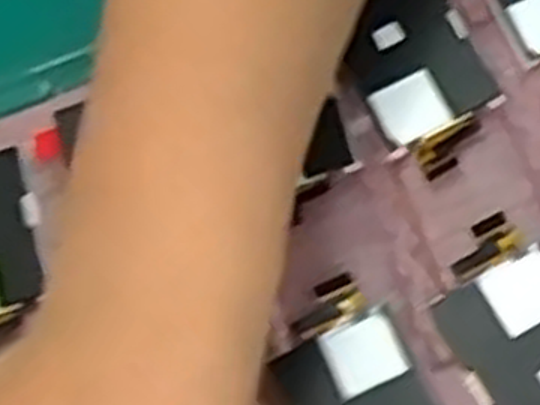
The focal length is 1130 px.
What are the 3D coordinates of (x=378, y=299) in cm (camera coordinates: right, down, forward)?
(2.9, 2.6, 29.9)

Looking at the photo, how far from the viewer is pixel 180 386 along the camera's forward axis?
23.7cm

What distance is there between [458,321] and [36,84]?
0.150 m

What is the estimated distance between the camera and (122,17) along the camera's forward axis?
0.278 meters

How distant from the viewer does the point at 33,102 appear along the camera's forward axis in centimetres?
35.3

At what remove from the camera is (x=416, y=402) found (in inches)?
11.07

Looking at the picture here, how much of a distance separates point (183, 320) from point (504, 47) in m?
0.133

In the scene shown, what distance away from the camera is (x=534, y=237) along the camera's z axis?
294mm

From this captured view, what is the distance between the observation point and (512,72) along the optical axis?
0.313m

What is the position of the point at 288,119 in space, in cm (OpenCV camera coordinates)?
(0.5, -2.0, 27.2)

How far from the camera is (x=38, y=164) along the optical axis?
1.102ft

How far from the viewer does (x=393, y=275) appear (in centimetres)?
30.3

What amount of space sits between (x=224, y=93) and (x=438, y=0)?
93 millimetres

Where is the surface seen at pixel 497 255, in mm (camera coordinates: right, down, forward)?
(59, 14, 289)

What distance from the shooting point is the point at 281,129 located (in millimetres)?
269
